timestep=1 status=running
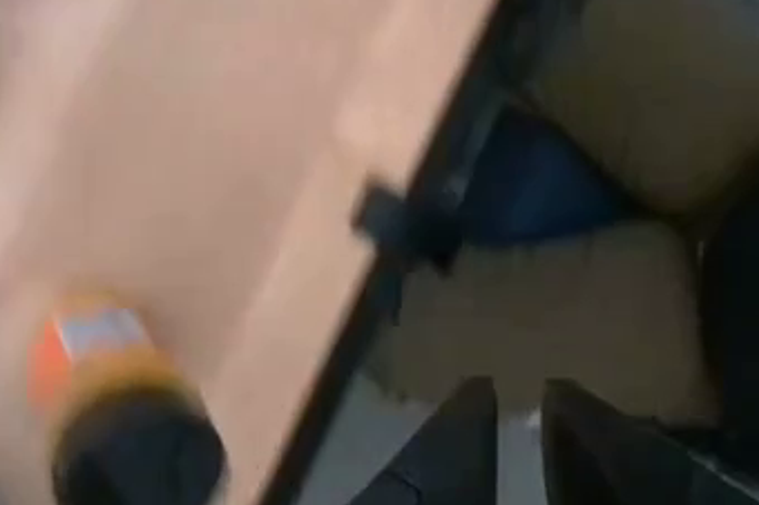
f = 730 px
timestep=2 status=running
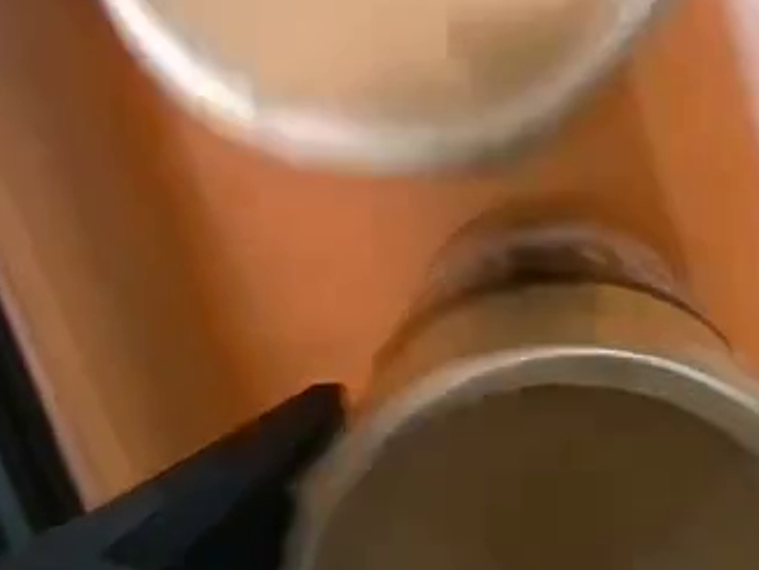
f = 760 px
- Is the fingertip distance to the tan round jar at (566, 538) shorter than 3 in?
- Yep.
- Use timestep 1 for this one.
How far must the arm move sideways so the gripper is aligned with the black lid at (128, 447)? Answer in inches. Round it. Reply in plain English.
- I need to move sideways to line up with the black lid at (128, 447), and the move is 4 in to the left.
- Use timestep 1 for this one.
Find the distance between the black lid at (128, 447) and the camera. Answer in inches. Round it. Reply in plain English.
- The range from the camera to the black lid at (128, 447) is 7 in.
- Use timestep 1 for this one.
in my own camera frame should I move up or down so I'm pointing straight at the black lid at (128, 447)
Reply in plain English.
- To point straight at the black lid at (128, 447), the robot's hand shifts in its camera picture down.
